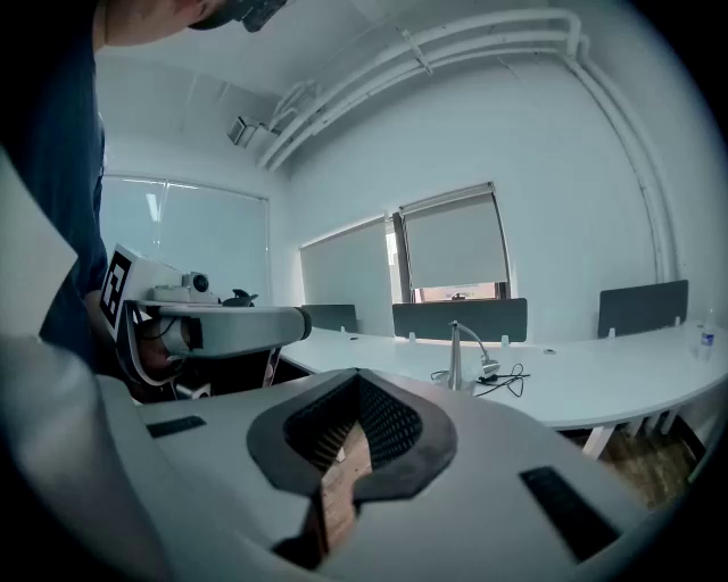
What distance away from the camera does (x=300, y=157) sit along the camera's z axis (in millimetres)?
2003

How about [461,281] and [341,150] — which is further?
[341,150]

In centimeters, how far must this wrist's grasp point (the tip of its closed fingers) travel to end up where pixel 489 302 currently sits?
99.2

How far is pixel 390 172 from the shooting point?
4.216 ft

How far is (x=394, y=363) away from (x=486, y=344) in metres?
0.543

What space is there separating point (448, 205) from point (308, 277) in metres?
1.678

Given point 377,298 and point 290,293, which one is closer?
point 377,298

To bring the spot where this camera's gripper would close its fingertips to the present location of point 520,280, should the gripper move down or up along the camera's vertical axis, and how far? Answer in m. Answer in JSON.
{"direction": "up", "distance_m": 0.096}

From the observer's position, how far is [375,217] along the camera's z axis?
145.9 centimetres

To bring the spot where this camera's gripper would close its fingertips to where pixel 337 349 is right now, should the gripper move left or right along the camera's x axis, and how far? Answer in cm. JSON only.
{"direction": "left", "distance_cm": 16.3}

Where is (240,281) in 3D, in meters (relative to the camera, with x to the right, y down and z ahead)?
(-1.333, -0.071, 1.648)

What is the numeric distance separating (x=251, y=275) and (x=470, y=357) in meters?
2.108

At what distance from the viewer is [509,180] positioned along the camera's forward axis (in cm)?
75.3

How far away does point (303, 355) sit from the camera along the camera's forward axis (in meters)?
1.019

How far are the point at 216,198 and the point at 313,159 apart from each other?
1.241m

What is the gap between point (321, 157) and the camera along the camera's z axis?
1759 mm

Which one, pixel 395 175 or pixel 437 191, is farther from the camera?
pixel 395 175

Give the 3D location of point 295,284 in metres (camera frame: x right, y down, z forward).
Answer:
(-0.877, -0.040, 2.140)

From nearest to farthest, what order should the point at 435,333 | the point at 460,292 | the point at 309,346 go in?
the point at 435,333 → the point at 309,346 → the point at 460,292

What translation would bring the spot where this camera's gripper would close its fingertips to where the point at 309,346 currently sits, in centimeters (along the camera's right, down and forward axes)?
(-38.1, 37.5, 109.0)

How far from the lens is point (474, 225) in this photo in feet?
3.427

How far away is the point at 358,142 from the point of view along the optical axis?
4.717 ft

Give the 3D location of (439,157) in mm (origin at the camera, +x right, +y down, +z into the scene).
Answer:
(570, -972, 1039)

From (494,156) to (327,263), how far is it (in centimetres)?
174.8

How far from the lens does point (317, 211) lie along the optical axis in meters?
1.810

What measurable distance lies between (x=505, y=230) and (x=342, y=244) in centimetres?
138.4

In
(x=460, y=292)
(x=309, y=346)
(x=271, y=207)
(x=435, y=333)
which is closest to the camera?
(x=435, y=333)
